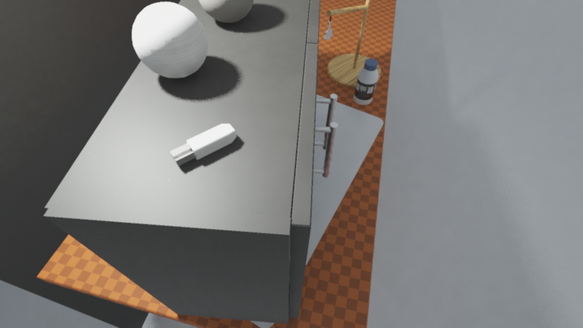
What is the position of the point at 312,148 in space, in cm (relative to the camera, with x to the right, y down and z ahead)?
(1.8, -1.3, 25.1)

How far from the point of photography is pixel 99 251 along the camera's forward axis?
260mm

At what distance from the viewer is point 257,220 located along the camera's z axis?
0.210m

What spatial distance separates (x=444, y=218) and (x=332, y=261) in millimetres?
1237

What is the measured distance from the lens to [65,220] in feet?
0.699

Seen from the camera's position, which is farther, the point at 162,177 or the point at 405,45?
the point at 405,45

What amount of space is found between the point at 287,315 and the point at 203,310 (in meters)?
0.119

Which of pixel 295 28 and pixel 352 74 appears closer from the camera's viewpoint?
pixel 295 28

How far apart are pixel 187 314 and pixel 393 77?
217.4cm

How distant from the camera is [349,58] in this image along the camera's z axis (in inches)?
33.92

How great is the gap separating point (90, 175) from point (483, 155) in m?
2.022

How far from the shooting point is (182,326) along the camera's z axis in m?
1.218

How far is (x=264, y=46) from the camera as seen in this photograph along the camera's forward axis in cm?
34.4

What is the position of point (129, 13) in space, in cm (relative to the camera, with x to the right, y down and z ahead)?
(-44.1, -40.7, 81.7)

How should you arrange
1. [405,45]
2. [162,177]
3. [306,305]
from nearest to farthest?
[162,177]
[306,305]
[405,45]

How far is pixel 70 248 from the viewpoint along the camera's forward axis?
0.527 meters

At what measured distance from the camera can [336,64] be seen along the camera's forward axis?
0.846 m
